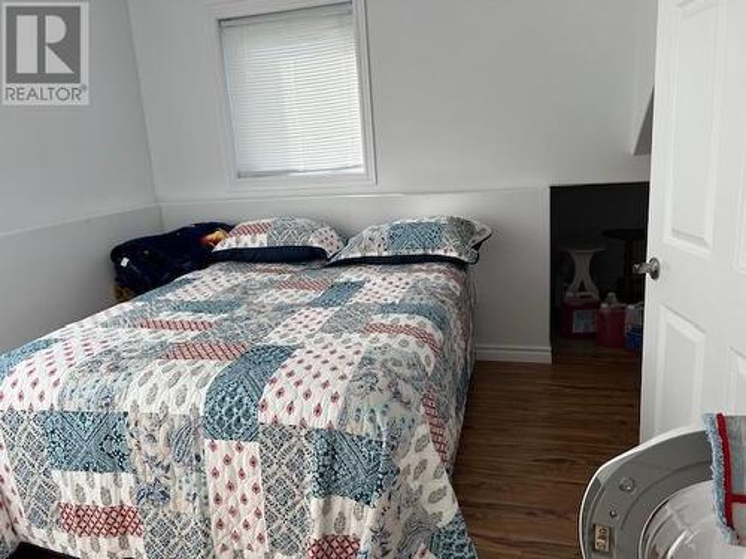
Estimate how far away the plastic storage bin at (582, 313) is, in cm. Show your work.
Edges: (581, 295), (581, 337)
Actual size ≈ 26.2 cm
Size in pixels = 337 - 295 = 42 px
Focal length ≈ 540 px
Distance = focal length × actual size / size in pixels = 540 × 26.2 / 42 = 336.9 cm
